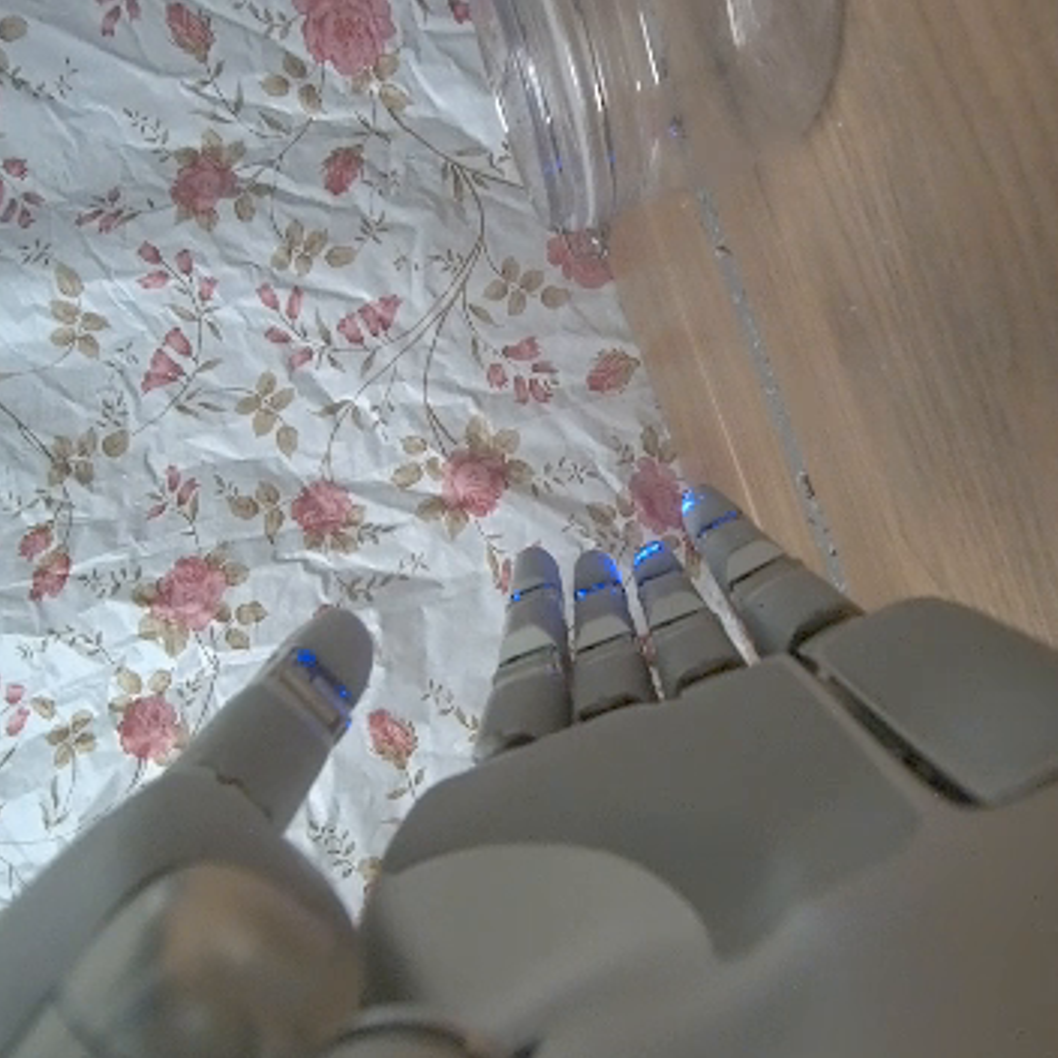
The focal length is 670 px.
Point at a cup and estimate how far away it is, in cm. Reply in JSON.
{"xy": [659, 82], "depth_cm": 17.8}
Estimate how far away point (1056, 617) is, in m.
0.183
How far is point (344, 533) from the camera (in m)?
0.543
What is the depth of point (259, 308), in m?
0.559
